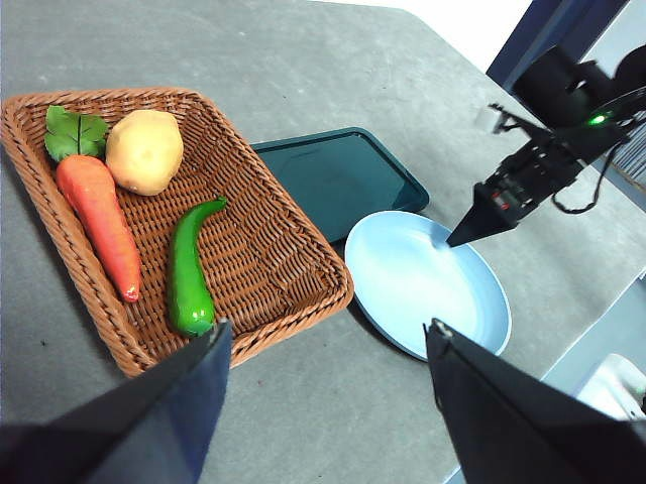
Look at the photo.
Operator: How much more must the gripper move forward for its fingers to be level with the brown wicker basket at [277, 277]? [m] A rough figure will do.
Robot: The brown wicker basket at [277, 277] is 0.27 m ahead.
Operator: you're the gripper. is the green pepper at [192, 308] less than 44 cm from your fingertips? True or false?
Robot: True
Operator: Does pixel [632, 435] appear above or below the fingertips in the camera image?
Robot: In the camera image, pixel [632, 435] is below the fingertips.
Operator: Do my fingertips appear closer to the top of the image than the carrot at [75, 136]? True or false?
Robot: False.
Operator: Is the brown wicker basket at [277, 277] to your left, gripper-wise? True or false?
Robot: True
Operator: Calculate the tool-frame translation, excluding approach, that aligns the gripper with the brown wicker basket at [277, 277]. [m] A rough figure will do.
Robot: To center the brown wicker basket at [277, 277] on the tool axis, the gripper moves 0.05 m left and 0.11 m down.
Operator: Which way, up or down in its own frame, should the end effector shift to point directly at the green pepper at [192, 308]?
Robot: For pointing at the green pepper at [192, 308], the required vertical shift in the gripper's own frame is down.
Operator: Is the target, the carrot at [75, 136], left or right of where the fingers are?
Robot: Pretty sure it's left.
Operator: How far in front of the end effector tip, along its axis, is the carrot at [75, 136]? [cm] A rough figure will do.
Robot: 28 cm.
